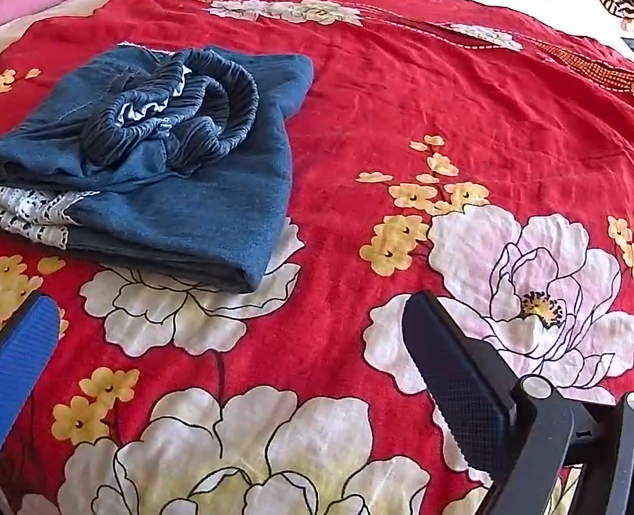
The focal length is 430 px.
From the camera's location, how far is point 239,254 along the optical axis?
0.192m

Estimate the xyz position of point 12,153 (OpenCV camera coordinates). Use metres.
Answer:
(-0.159, -0.051, 0.177)

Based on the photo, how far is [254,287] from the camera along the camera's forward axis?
0.197 m

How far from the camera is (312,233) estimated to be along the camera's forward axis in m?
0.227

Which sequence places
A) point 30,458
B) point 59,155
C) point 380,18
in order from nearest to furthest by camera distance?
point 30,458 → point 59,155 → point 380,18

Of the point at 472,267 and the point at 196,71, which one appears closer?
the point at 472,267

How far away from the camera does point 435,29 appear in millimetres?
456

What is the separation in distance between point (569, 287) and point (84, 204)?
272 millimetres

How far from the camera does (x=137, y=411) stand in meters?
0.165

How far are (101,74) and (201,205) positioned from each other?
153 mm

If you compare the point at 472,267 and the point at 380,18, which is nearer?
the point at 472,267

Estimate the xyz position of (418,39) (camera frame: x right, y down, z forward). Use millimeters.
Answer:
(126, -238, 429)

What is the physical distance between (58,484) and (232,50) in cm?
35.2

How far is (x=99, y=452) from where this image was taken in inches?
6.00

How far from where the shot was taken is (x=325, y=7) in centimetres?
49.3

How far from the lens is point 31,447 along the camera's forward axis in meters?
0.152

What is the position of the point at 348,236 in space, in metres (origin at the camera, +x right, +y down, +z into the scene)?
(0.017, -0.011, 0.228)

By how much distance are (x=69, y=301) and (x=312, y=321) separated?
124mm

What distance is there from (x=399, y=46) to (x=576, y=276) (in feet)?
0.989

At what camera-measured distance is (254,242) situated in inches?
7.87

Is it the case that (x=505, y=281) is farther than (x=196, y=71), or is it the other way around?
(x=196, y=71)

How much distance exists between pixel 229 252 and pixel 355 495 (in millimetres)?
121

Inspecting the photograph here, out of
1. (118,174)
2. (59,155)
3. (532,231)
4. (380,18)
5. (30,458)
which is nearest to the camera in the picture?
(30,458)
